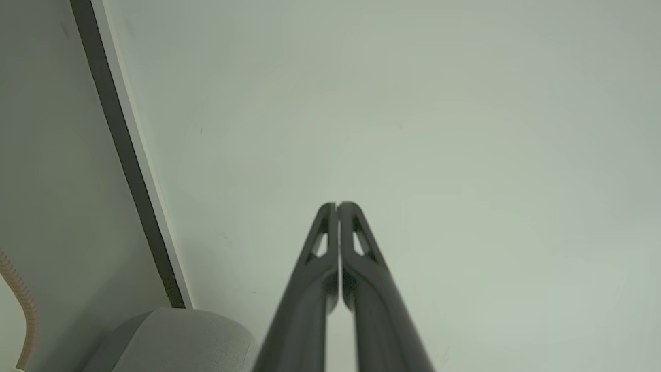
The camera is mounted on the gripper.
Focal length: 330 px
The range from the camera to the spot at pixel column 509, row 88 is 0.63 metres.
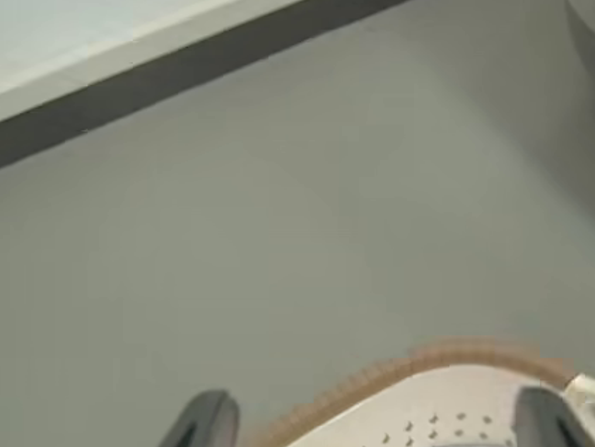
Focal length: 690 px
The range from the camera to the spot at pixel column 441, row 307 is 0.48 metres.
